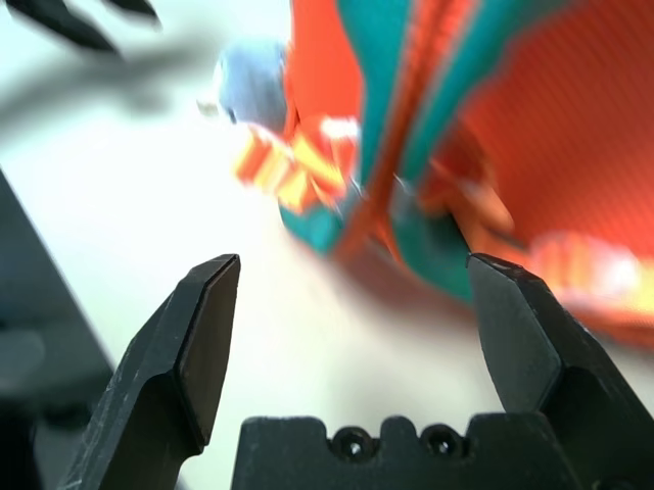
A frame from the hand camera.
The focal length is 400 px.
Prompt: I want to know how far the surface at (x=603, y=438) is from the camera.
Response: approx. 2.7in

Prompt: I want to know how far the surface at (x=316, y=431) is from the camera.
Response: approx. 2.5in

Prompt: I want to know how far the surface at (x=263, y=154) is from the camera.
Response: approx. 9.6in

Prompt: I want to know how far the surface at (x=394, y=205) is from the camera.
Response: approx. 6.5in

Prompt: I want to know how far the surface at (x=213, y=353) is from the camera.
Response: approx. 3.8in

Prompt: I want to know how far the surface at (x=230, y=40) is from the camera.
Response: approx. 18.6in

